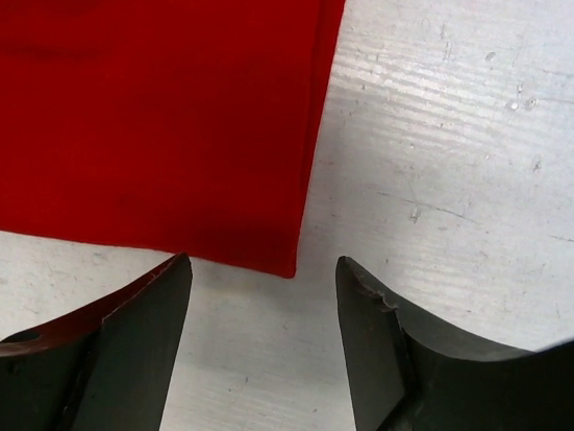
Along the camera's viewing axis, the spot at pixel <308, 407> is 0.188 meters out.
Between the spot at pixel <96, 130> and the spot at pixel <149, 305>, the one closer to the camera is the spot at pixel <149, 305>.
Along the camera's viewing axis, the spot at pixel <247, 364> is 0.187 meters out.
